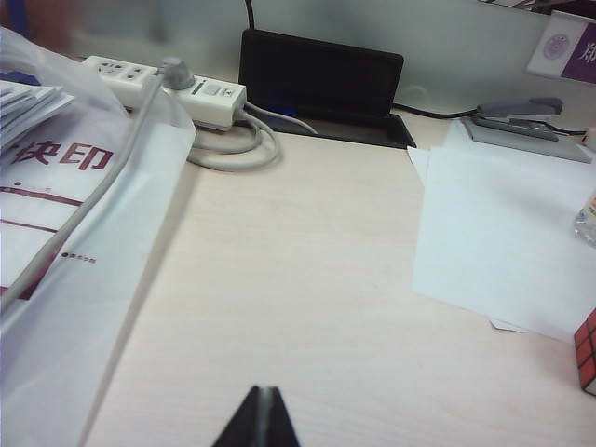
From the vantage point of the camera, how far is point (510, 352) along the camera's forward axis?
31.4 cm

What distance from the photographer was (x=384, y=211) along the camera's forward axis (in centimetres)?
43.3

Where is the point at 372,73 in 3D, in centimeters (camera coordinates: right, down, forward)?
(9.3, -21.4, 59.9)

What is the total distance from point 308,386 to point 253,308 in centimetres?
7.0

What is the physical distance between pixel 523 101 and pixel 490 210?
0.286 m

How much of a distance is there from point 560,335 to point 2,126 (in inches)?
18.18

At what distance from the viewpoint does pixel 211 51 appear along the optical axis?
0.620 meters

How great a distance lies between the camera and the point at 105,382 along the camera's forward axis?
0.796 ft

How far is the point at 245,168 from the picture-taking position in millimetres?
451

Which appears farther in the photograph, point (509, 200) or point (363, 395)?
point (509, 200)

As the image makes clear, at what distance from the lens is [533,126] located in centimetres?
67.0

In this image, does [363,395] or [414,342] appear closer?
[363,395]

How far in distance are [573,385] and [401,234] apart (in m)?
0.179

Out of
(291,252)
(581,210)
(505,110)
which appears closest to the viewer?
(291,252)

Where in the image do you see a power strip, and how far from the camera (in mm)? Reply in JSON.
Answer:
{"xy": [213, 104], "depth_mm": 473}

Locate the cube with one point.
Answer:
(587, 351)

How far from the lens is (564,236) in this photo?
455 millimetres

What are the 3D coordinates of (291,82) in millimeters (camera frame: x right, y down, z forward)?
(-20, -202, 601)

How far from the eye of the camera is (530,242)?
1.424 ft
